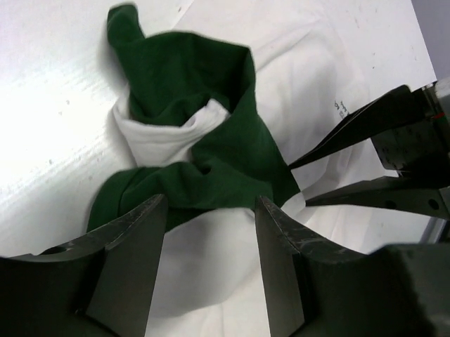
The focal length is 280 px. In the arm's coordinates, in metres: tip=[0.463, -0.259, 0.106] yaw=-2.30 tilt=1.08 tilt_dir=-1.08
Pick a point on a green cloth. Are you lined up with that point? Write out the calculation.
Green cloth: pixel (177, 70)
Going straight down, the gripper lands at: (181, 201)
Error right in the image ≈ 0.005 m
Error up in the image ≈ 0.098 m
Image right, in the arm's axes = (cos(yaw), sin(yaw)) = (cos(-2.30), sin(-2.30)) = (-0.666, -0.746)
Image up, in the arm's axes = (-sin(yaw), cos(yaw)) = (0.746, -0.666)
Move = error right × image right + error up × image up = 0.005 × (-0.666, -0.746) + 0.098 × (0.746, -0.666) = (0.070, -0.069) m
Target = tip + move = (0.463, -0.259) + (0.070, -0.069) = (0.533, -0.328) m
Length of the move = √(0.070² + (-0.069)²) = 0.098 m
Lined up (within 0.02 m)? 0.098 ≥ 0.02, so no
